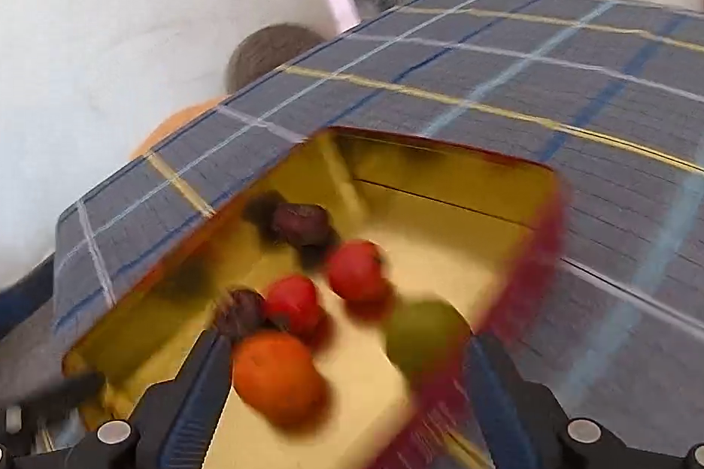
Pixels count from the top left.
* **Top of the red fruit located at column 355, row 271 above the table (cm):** 2.9
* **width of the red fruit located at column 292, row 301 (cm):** 2.8
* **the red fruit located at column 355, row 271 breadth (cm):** 3.0
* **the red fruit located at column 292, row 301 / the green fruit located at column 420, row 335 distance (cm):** 7.0
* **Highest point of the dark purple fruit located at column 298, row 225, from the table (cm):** 2.8
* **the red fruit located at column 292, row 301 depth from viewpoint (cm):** 23.0
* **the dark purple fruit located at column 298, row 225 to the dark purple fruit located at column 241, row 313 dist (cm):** 6.8
